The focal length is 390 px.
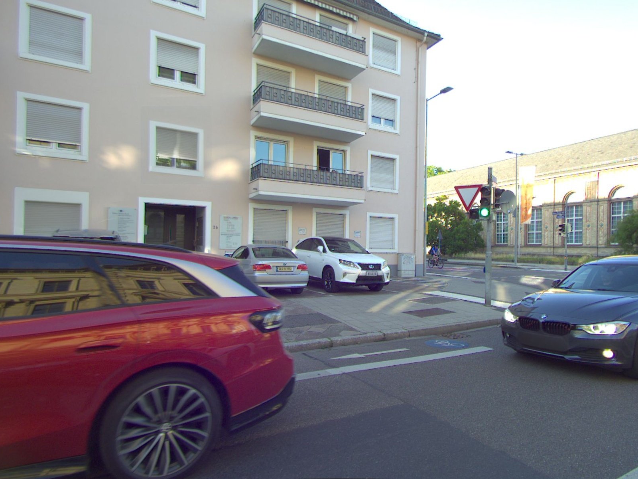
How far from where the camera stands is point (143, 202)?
15.2m

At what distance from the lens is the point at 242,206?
49.0 feet

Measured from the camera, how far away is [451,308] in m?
9.10

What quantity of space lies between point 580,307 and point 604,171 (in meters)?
43.8

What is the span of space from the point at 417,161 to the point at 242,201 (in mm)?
8858

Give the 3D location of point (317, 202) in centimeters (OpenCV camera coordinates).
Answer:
(-5, -148, 1636)

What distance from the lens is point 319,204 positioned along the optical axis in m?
16.4

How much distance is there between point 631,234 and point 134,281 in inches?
1590

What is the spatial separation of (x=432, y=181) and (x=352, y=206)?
55.8 meters

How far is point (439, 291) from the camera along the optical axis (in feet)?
39.2

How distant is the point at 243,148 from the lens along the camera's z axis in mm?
14984

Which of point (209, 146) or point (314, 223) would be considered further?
point (314, 223)

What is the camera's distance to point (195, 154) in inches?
559

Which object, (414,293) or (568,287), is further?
(414,293)

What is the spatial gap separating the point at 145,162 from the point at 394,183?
34.1 ft

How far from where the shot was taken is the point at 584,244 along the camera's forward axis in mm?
40659

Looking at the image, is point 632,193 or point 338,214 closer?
point 338,214

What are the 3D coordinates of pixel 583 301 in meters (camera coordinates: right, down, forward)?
(3.52, 0.79, 5.01)

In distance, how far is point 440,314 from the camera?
8494mm

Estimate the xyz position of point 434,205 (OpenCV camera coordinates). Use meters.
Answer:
(16.23, -4.56, 53.93)

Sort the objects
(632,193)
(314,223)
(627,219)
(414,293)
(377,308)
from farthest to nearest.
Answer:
(632,193)
(627,219)
(314,223)
(414,293)
(377,308)

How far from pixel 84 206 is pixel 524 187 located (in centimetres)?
4200

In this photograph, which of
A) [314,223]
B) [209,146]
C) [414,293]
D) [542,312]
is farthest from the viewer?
[314,223]
